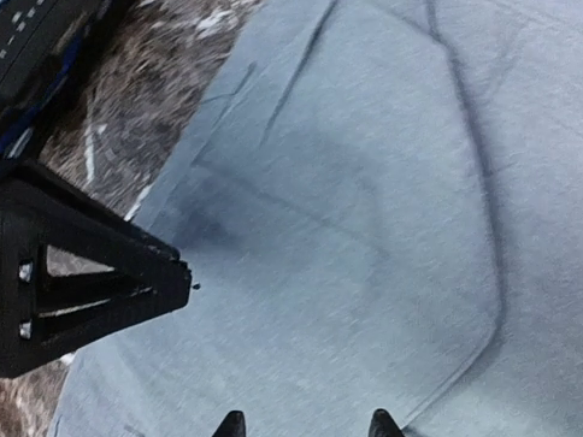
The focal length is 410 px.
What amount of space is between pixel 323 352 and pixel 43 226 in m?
0.126

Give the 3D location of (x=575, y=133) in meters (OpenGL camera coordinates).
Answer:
(0.134, 0.041, -0.160)

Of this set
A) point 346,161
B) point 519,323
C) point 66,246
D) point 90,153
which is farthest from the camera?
point 90,153

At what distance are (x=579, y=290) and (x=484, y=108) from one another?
0.096m

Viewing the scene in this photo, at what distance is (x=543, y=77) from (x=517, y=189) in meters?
0.062

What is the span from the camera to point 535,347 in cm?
14.5

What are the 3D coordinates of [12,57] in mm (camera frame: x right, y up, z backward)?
(-85, 48, -99)

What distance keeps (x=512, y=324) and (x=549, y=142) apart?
8.6 centimetres

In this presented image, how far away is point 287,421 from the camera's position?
0.567 ft

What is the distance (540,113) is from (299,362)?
164 millimetres

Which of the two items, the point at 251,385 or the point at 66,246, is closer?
the point at 66,246

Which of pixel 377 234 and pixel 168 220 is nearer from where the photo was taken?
pixel 377 234

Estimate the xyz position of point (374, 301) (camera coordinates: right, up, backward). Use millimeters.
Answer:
(37, -37, -179)

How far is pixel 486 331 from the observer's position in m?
0.155

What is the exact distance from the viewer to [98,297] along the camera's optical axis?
14.8 cm

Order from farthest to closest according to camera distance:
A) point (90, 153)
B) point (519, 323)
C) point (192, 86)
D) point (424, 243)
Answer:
1. point (90, 153)
2. point (192, 86)
3. point (424, 243)
4. point (519, 323)

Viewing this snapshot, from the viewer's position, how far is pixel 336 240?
19.4cm

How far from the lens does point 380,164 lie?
0.195 m

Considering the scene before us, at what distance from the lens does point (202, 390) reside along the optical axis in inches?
7.50

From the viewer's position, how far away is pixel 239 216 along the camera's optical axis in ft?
0.701

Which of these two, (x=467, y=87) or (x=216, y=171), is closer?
(x=467, y=87)

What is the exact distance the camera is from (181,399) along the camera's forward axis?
19.3 cm

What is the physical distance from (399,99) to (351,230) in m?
0.071
